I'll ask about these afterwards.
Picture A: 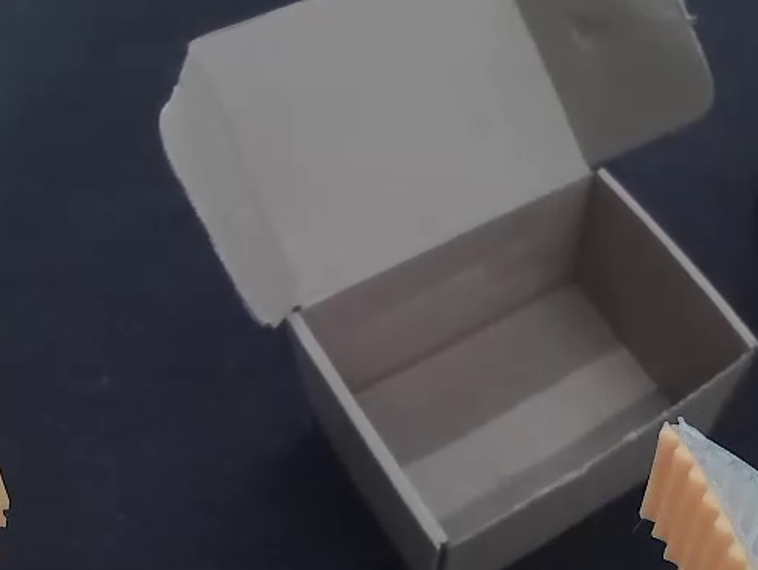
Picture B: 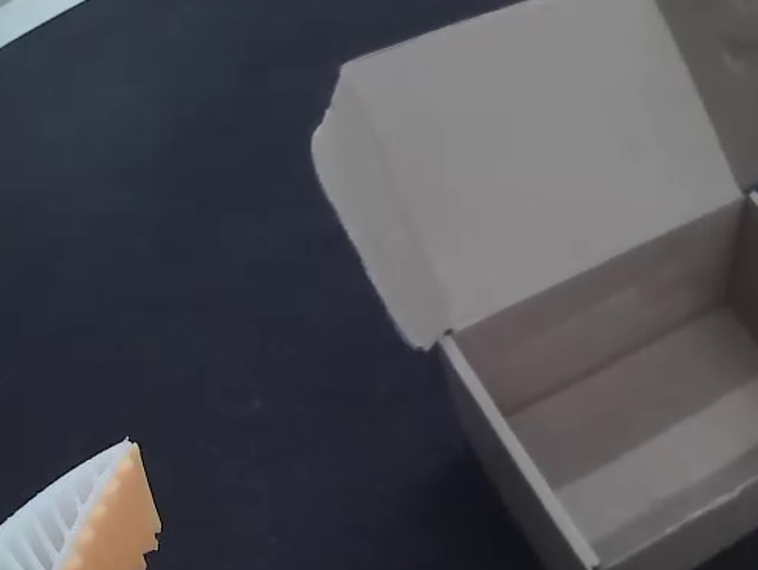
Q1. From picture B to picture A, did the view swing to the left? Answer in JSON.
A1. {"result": "no"}

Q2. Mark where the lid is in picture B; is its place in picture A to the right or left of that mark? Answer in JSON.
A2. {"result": "left"}

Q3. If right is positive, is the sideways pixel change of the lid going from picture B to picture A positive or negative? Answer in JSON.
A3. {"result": "negative"}

